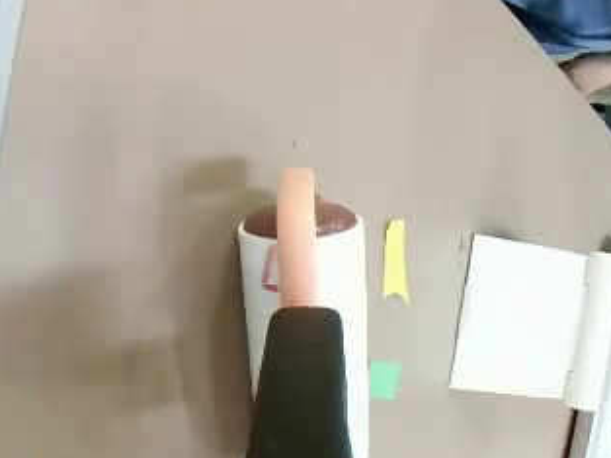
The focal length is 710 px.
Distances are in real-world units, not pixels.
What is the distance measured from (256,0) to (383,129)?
0.109m

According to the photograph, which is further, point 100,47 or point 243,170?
point 243,170

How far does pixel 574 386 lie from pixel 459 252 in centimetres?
12.5

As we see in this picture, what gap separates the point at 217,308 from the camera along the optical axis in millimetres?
259

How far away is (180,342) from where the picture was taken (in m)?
0.245

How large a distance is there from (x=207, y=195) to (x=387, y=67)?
0.140 metres

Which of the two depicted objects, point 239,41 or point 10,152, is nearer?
point 10,152

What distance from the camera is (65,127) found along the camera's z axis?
0.198 metres

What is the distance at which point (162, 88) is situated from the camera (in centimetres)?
22.7

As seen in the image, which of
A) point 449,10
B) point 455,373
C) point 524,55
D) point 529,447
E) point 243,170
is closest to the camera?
point 243,170

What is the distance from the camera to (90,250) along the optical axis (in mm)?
209

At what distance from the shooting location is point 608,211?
82.6cm

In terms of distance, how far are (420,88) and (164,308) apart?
206 millimetres

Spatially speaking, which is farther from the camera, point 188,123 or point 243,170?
point 243,170

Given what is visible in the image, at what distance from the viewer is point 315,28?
0.293 meters

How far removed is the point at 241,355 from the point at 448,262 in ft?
0.633

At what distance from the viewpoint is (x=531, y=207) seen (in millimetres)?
563

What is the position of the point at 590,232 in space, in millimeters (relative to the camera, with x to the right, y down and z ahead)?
(320, -1, 753)

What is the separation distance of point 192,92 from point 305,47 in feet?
0.228

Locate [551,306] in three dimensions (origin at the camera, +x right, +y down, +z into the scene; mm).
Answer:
(166, 50, 457)

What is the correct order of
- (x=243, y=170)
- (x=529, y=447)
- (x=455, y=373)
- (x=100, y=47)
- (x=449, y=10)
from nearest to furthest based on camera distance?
(x=100, y=47) < (x=243, y=170) < (x=449, y=10) < (x=455, y=373) < (x=529, y=447)

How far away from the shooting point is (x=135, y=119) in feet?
0.720

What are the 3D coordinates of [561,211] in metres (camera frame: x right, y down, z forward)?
(0.240, -0.020, 0.638)
